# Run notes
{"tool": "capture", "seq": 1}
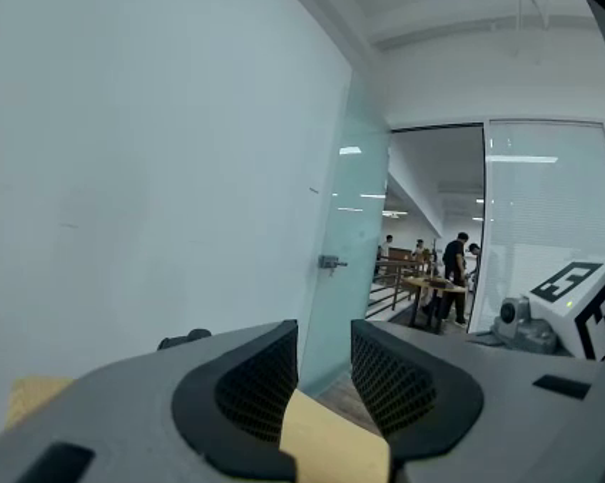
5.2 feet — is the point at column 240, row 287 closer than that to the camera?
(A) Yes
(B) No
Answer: A
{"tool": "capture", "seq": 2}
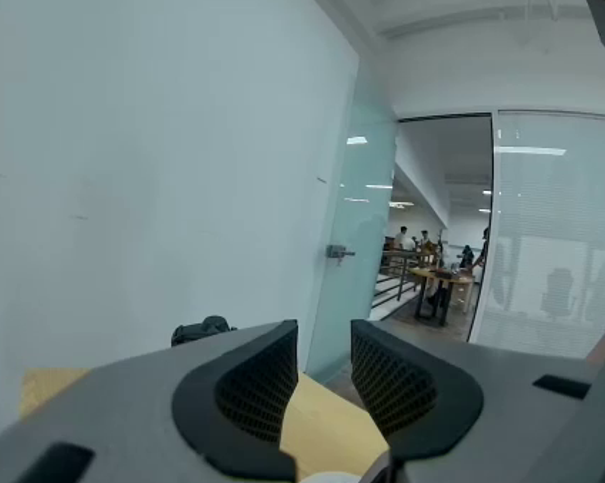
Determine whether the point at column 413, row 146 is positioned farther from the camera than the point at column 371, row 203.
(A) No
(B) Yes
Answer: B
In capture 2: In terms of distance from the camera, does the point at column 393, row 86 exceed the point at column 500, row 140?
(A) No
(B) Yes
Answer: B
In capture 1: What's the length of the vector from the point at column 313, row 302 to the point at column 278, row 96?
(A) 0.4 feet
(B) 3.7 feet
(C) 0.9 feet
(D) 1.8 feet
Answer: B
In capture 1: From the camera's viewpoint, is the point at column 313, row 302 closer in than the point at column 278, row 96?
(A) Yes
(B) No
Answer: B
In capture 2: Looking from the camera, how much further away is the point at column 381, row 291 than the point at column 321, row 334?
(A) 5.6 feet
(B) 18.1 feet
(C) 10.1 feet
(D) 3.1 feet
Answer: A
